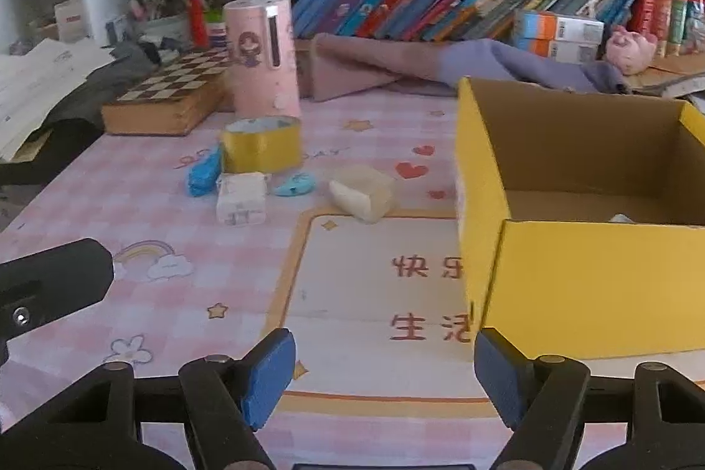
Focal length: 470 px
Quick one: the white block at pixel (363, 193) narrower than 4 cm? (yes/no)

No

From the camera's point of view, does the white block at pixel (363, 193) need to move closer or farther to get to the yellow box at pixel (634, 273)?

Closer

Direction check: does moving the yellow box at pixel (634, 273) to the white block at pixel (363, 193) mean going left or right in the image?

Left

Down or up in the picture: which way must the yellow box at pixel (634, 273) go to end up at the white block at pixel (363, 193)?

Up

